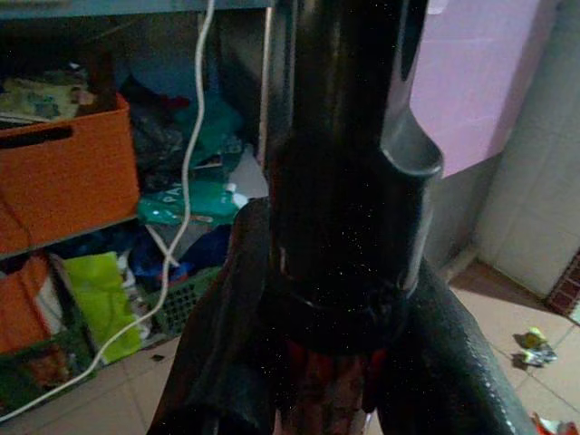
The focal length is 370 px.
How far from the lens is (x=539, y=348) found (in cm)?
95.9

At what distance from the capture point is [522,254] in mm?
1082

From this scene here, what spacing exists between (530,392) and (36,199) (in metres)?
1.110

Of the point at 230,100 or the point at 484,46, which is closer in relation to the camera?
the point at 484,46

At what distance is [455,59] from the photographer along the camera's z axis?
0.634m

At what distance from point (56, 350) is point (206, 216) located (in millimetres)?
403

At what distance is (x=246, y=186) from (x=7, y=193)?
15.26 inches

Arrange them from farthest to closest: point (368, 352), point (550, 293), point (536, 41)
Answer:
point (550, 293), point (536, 41), point (368, 352)

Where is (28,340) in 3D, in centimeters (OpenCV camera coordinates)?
(-49.2, 22.7, 67.4)

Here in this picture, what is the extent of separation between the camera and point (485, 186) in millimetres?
1020

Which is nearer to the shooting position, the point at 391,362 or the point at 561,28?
the point at 391,362

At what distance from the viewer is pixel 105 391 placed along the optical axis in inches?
33.44

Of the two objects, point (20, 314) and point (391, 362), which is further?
point (20, 314)

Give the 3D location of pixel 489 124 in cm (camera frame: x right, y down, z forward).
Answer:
(45.6, -21.6, 84.7)

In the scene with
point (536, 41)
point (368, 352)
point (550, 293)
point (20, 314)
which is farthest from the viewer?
point (550, 293)

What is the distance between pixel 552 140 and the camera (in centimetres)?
93.0

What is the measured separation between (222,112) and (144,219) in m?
0.319

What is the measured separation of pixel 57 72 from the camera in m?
0.659

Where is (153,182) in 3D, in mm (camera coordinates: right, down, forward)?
(-259, -65, 677)

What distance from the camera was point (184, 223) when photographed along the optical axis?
0.672 meters

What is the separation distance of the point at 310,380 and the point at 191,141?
0.598m

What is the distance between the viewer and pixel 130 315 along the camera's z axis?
31.75 inches
